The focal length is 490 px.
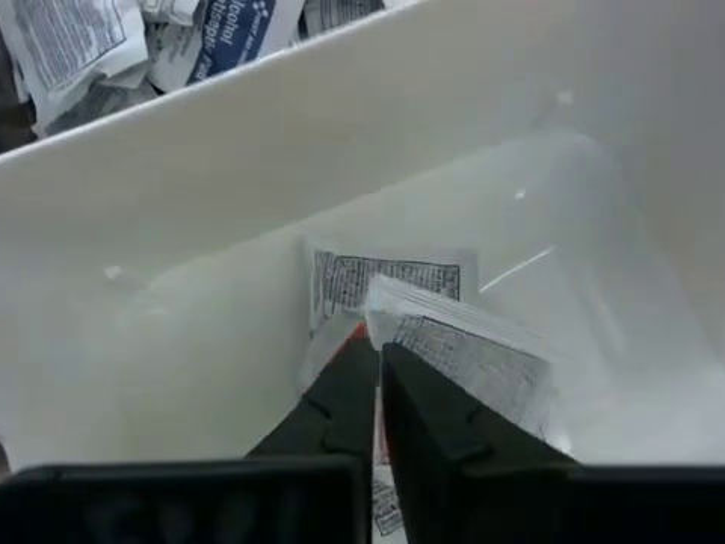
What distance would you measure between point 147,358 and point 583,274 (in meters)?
0.141

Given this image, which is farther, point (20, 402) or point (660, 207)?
point (660, 207)

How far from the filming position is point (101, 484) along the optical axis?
0.112ft

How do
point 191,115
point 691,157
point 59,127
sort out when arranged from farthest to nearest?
point 59,127 → point 691,157 → point 191,115

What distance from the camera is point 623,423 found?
152mm

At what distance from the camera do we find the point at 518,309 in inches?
6.23

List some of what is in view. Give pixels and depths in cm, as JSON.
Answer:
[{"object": "packet", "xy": [462, 363], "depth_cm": 13.9}]

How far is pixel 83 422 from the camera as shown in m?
0.126

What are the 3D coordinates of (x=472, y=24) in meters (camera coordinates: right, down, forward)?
(0.021, -0.048, 0.096)

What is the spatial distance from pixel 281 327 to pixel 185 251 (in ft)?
0.125

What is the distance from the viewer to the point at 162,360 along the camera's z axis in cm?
15.1

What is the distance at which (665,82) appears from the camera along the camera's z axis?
5.16 inches

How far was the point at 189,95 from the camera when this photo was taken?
0.085 meters

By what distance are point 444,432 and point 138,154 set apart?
7.5 centimetres

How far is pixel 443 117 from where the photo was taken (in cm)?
13.0

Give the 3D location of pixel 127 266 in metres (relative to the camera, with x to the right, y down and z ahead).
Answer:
(-0.066, -0.002, 0.133)

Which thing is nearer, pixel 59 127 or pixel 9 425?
pixel 9 425

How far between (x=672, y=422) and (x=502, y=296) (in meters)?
0.062
